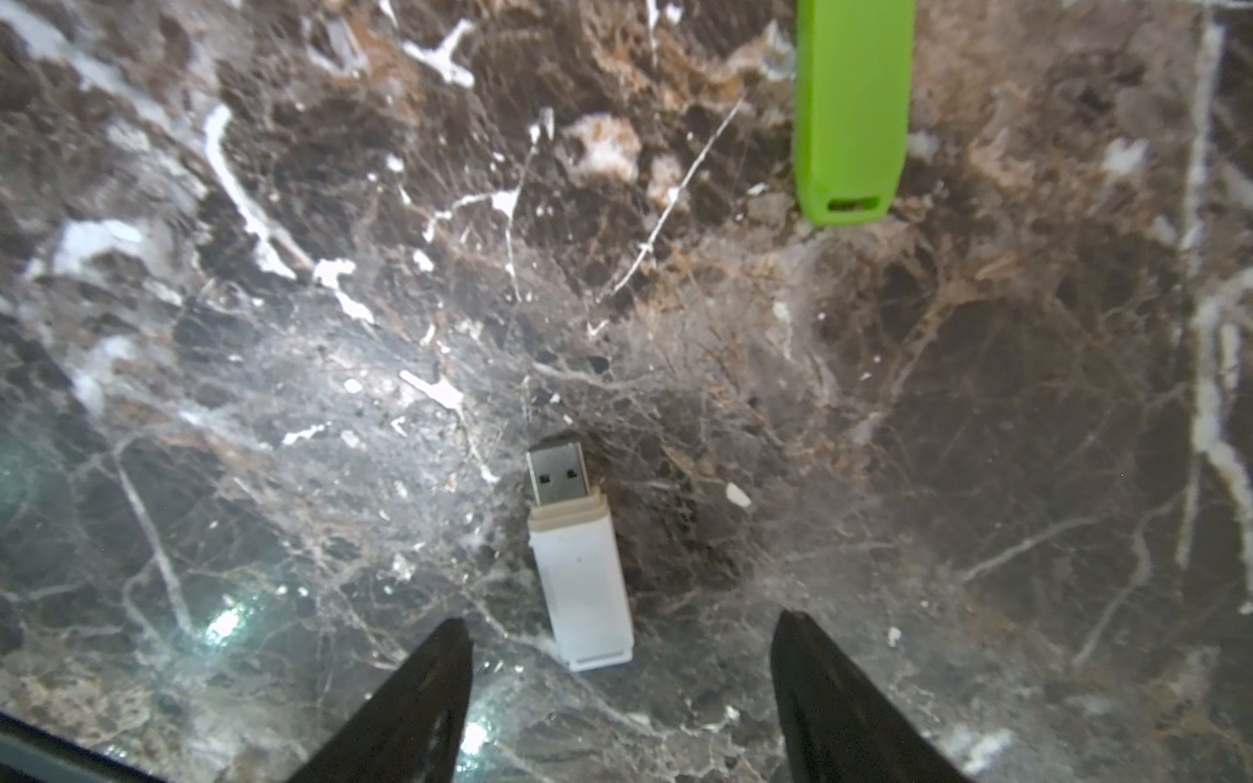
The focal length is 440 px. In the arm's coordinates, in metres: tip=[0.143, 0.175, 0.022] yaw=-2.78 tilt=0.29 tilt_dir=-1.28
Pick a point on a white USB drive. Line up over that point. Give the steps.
White USB drive: pixel (579, 576)
Where the gripper would land: (626, 617)
Error right in the image ≈ -0.010 m
Error up in the image ≈ 0.010 m
Image right, in the arm's axes = (cos(yaw), sin(yaw)) = (cos(-2.78), sin(-2.78)) = (-0.935, -0.354)
Image up, in the arm's axes = (-sin(yaw), cos(yaw)) = (0.354, -0.935)
Move = error right · image right + error up · image up = -0.010 · (-0.935, -0.354) + 0.010 · (0.354, -0.935) = (0.013, -0.006) m
New position = tip + move = (0.143, 0.175) + (0.013, -0.006) = (0.156, 0.169) m
Length of the move = √(0.013² + (-0.006)²) = 0.014 m
Lined up already (within 0.02 m)? 0.014 < 0.02, so yes
